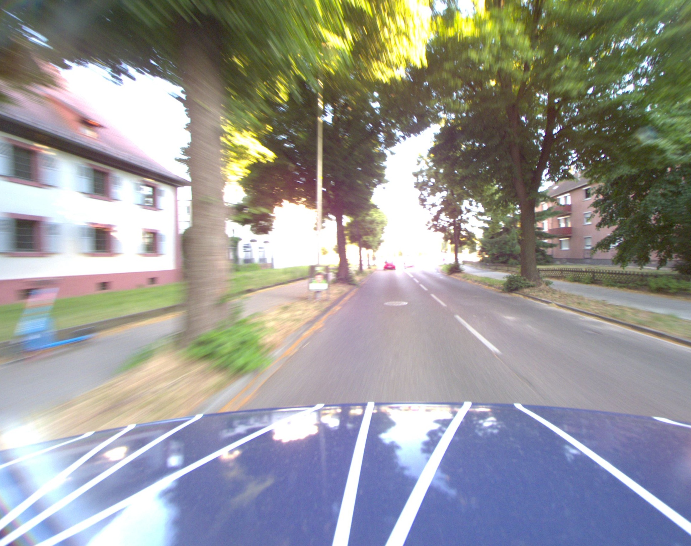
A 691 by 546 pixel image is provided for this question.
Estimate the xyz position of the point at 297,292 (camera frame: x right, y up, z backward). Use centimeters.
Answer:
(-216, -88, -1391)

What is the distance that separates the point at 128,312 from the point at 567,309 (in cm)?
1304

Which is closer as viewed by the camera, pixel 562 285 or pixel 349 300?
pixel 349 300

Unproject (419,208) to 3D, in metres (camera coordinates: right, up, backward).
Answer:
(6.60, 5.61, -24.15)

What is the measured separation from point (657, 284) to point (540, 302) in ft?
14.4

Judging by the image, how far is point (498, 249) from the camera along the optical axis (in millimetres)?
32357

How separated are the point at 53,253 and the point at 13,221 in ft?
6.01

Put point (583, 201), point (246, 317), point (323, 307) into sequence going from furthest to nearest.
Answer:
point (583, 201)
point (323, 307)
point (246, 317)

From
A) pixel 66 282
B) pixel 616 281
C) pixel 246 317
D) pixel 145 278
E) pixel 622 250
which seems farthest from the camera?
pixel 145 278

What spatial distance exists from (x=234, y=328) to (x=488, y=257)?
35851 mm

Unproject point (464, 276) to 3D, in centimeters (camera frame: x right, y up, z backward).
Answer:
(901, -23, -2072)

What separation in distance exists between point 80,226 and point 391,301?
15624 millimetres

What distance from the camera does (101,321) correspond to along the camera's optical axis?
7.92m

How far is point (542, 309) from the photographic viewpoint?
8531mm

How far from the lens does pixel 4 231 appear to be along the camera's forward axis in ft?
40.7

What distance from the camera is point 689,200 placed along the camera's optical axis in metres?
8.88

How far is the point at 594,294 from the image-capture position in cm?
1038

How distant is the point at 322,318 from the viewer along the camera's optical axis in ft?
25.9

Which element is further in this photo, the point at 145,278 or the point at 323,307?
the point at 145,278

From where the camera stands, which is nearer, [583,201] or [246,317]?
[246,317]

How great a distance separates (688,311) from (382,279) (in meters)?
15.1

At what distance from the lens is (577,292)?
36.2 ft

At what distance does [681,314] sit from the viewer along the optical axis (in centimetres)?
670
